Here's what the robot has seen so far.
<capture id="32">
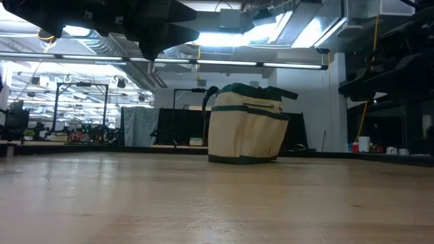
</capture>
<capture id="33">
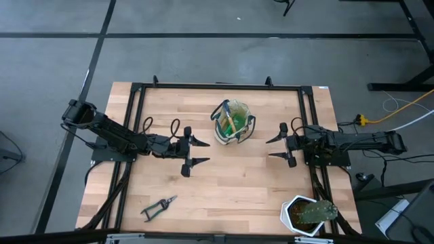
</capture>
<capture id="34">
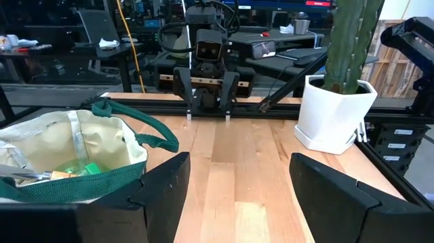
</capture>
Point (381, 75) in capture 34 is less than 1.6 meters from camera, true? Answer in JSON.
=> {"result": false}
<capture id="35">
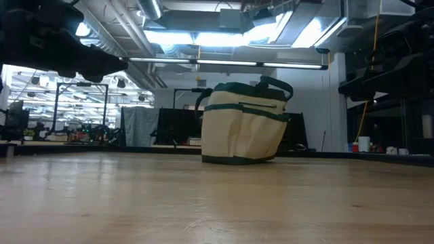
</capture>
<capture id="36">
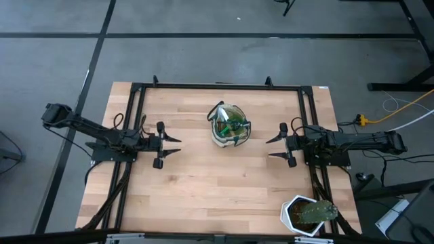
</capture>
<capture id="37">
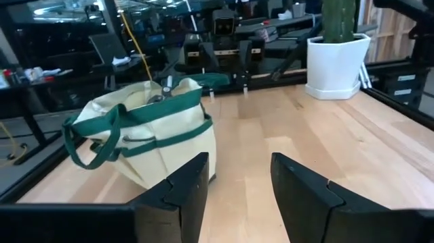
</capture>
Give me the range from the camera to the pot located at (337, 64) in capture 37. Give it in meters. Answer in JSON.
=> {"result_m": 0.5}
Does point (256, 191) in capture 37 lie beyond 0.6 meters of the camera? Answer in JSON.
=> {"result": false}
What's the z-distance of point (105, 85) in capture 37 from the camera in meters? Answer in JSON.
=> {"result_m": 3.0}
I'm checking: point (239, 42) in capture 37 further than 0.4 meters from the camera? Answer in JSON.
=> {"result": true}
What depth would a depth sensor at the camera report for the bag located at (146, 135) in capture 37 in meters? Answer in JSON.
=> {"result_m": 0.3}
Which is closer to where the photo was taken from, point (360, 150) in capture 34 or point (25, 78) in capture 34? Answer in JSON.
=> {"result": "point (360, 150) in capture 34"}
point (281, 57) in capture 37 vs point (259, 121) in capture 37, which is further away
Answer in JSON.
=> {"result": "point (281, 57) in capture 37"}
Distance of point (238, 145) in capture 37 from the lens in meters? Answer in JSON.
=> {"result_m": 0.4}
